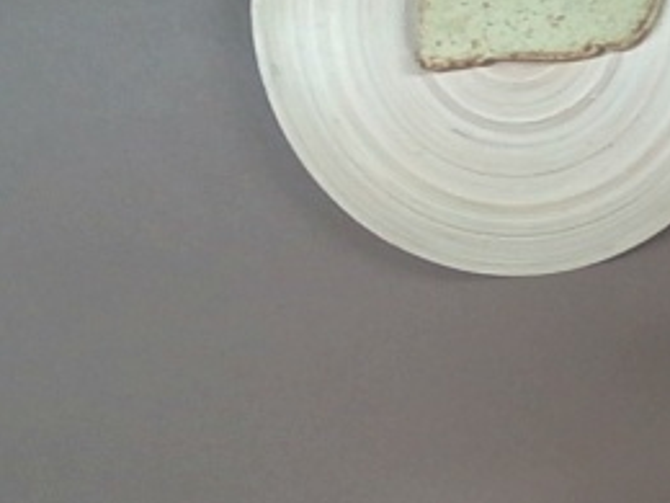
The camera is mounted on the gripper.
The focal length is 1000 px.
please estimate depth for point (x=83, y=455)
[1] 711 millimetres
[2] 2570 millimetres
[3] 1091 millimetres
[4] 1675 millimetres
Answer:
1
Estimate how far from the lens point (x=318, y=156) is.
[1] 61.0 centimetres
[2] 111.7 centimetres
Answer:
1
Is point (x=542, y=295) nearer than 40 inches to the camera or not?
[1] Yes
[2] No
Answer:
1
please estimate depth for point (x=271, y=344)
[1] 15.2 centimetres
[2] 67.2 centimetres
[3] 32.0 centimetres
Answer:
2
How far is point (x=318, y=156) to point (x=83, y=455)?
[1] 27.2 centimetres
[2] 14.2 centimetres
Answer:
1
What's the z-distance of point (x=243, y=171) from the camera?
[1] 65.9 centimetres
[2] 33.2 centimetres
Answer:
1
